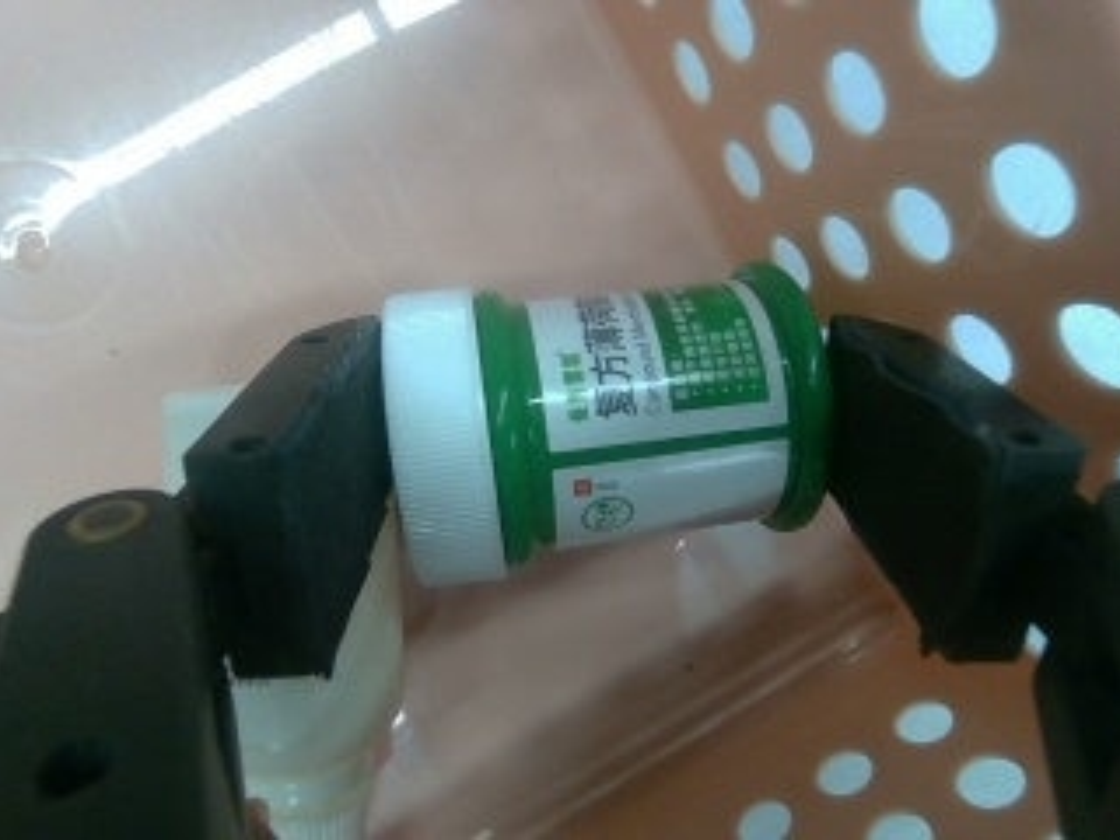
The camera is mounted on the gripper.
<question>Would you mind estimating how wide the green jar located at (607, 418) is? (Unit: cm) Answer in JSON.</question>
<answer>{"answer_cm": 3}</answer>
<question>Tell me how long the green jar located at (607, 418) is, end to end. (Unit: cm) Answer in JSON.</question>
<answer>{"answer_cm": 5}</answer>
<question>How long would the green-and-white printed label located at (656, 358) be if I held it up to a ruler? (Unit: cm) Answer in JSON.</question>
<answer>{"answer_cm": 3}</answer>
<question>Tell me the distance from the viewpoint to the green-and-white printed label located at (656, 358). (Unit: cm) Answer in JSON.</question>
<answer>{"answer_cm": 9}</answer>
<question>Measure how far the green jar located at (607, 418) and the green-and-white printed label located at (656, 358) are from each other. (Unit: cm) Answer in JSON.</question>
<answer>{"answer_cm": 1}</answer>
